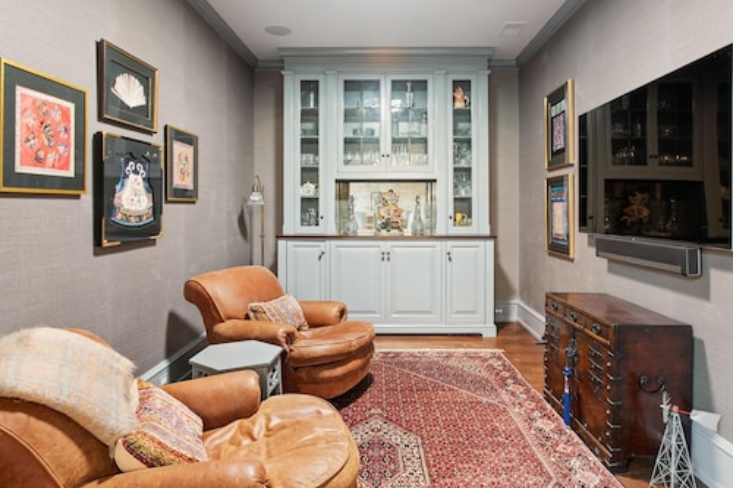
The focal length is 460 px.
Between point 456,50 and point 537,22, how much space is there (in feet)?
2.86

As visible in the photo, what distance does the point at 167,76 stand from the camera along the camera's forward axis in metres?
3.07

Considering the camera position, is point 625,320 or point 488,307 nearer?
point 625,320

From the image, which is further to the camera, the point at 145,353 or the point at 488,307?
the point at 488,307

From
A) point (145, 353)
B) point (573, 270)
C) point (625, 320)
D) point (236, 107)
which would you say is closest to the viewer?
point (625, 320)

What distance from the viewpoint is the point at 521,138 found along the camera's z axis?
15.9 feet

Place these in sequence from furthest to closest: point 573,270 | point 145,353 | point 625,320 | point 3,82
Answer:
point 573,270 → point 145,353 → point 625,320 → point 3,82

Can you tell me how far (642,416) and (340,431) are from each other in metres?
1.43

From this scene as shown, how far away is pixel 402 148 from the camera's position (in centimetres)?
469

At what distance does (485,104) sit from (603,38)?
158 cm

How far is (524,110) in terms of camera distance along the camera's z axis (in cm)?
474

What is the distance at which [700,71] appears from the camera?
191 centimetres

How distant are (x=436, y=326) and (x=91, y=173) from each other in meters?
3.21

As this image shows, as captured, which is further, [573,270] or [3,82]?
[573,270]

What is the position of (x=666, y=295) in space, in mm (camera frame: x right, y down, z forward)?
(1567, 266, 2351)

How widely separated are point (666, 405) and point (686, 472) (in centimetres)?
29

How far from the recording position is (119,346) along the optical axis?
2.57 metres

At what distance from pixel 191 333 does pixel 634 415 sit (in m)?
2.87

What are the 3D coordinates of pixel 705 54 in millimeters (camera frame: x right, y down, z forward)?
(1556, -867, 2006)

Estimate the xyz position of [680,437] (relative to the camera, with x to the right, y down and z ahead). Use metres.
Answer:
(1.40, 0.86, 2.03)

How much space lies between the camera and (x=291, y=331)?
9.26 feet

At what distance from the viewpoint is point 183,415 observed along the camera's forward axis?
5.51 feet

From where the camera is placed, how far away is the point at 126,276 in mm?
2627
